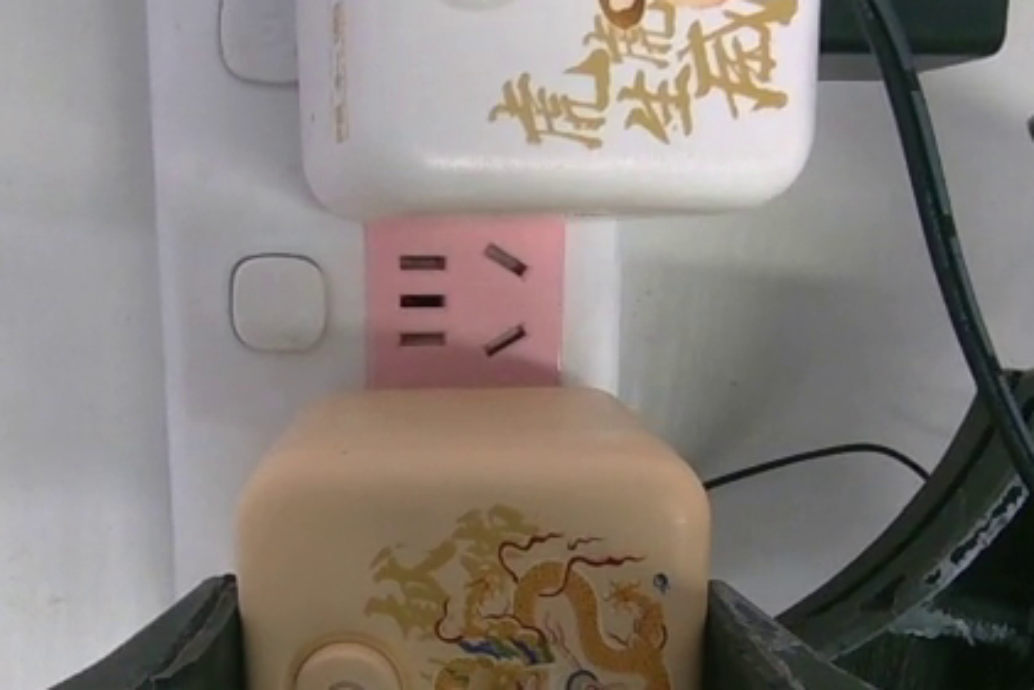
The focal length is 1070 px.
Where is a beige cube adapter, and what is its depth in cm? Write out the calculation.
Pixel: (472, 524)
Edges: (247, 640), (701, 632)
Apparent span = sqrt((701 - 247)^2 + (640 - 632)^2) = 454 px
Real span ≈ 5.1 cm
Depth = focal length * real span / apparent span = 1070 * 5.1 / 454 = 12.0 cm
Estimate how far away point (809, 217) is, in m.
0.222
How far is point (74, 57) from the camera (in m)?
0.180
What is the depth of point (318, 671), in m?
0.117
